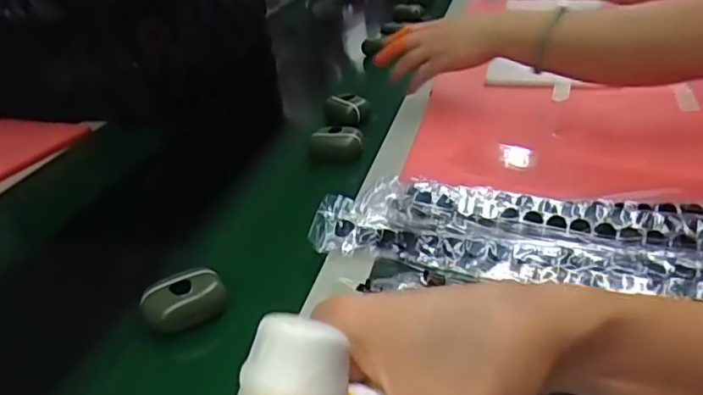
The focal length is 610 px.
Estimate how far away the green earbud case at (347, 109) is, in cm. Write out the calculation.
Edges: (324, 109), (370, 109)
Physical size ≈ 5.6 cm
Apparent size = 370 - 324 = 46 px
Distance = focal length · physical size / apparent size = 610 · 5.6 / 46 = 74.3 cm
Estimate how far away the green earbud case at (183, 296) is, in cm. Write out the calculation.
Edges: (144, 318), (223, 283)
Physical size ≈ 6.3 cm
Apparent size = √((223 - 144)² + (318 - 283)²) = 86 px
Distance = focal length · physical size / apparent size = 610 · 6.3 / 86 = 44.7 cm
